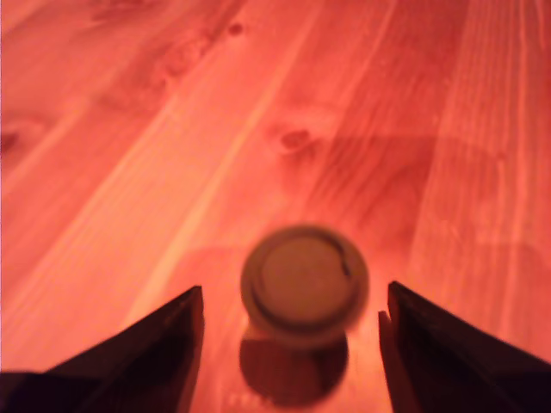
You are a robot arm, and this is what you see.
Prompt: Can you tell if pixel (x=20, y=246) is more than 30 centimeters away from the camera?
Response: No

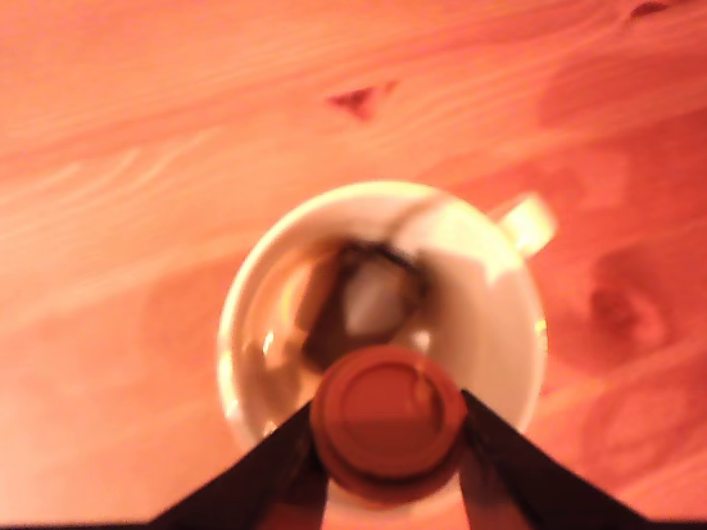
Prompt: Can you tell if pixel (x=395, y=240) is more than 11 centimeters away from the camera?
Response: Yes

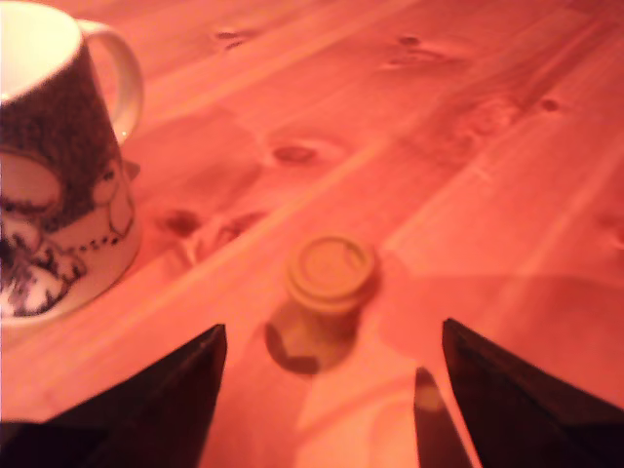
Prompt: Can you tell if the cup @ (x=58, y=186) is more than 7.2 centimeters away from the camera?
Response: Yes

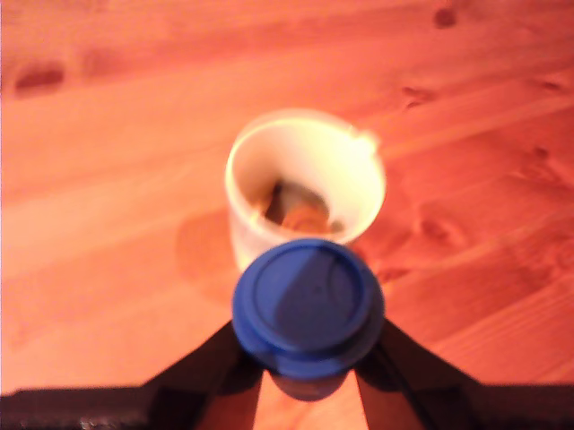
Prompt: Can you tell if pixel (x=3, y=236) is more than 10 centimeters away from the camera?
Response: Yes

